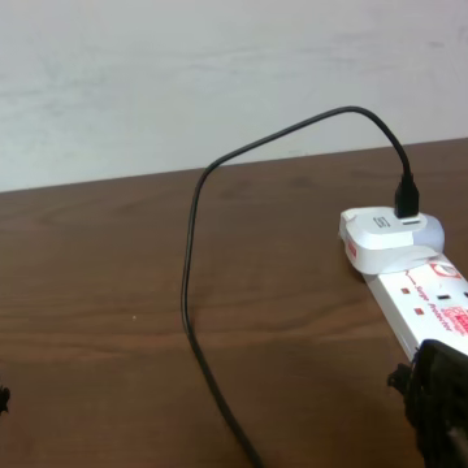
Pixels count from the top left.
Query: Give the lateral move that would center the gripper on the white adapter block at <390, 234>. Measure in cm.
Result: right 15.2 cm
Query: What distance separates the white adapter block at <390, 234> from the camera? Measure in cm.
Result: ~32.5 cm
